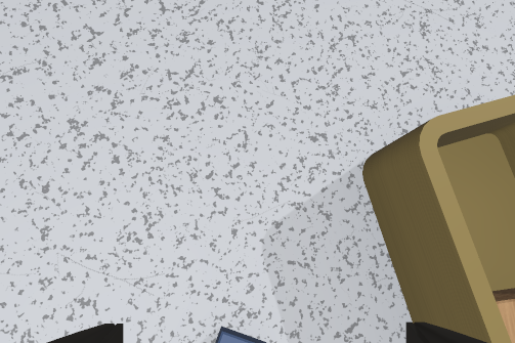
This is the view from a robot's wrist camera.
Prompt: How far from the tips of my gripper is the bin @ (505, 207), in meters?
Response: 0.163 m

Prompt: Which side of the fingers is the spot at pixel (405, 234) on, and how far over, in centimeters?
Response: right: 6.5 cm

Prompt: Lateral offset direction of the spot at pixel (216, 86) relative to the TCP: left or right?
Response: left

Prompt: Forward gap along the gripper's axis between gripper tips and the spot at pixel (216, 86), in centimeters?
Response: 8.9 cm

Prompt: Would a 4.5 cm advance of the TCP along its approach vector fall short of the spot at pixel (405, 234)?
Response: yep

